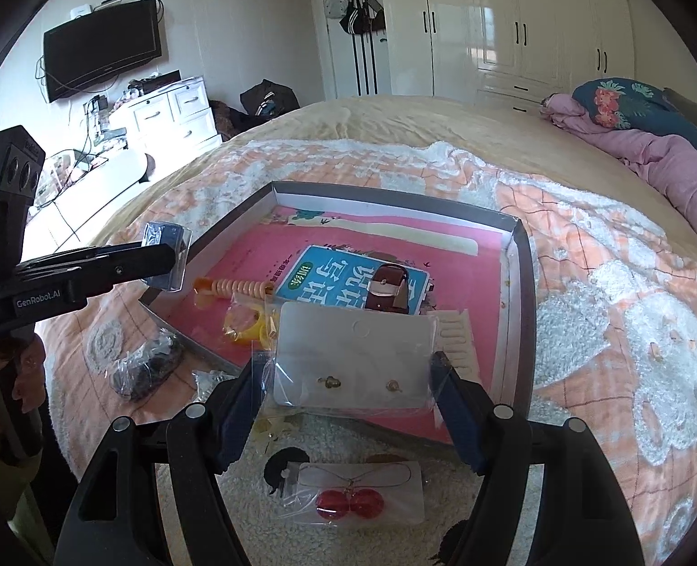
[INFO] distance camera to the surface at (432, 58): 173.9 centimetres.
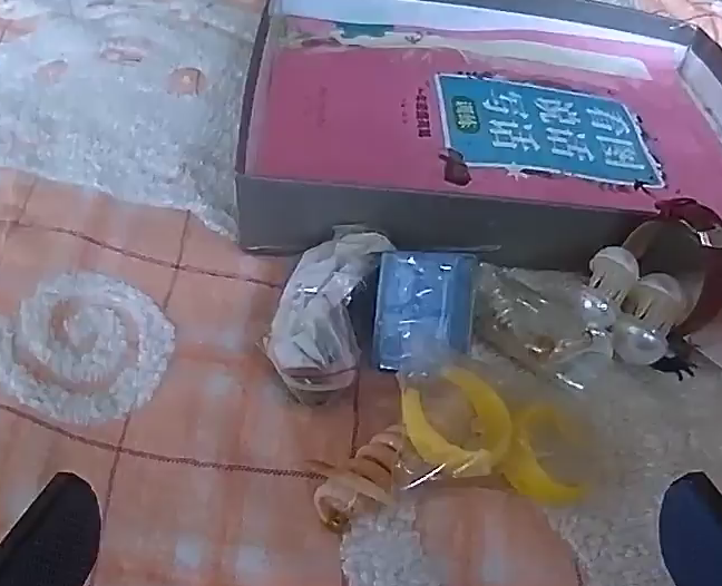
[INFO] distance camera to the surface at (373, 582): 19.6 centimetres.
